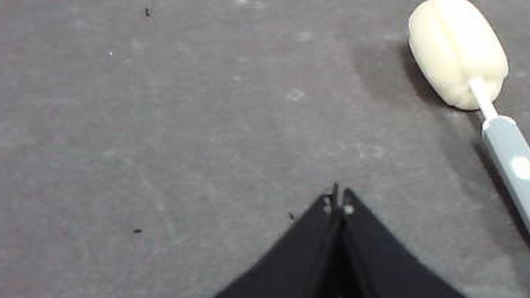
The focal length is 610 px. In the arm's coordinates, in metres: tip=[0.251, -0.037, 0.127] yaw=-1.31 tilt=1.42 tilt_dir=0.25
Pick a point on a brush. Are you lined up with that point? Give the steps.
Brush: pixel (503, 153)
Going straight down, the gripper lands: below the image
Offset right in the image ≈ 0.093 m
Offset up in the image ≈ 0.166 m
Image right, in the arm's axes = (cos(yaw), sin(yaw)) = (cos(-1.31), sin(-1.31)) = (0.258, -0.966)
Image up, in the arm's axes = (-sin(yaw), cos(yaw)) = (0.966, 0.258)
Move = offset right · image right + offset up · image up = 0.093 · (0.258, -0.966) + 0.166 · (0.966, 0.258) = (0.184, -0.047) m
New position = tip + move = (0.251, -0.037) + (0.184, -0.047) = (0.435, -0.084) m
Length of the move = √(0.184² + (-0.047)²) = 0.190 m
Lined up (within 0.02 m)? 0.190 ≥ 0.02, so no
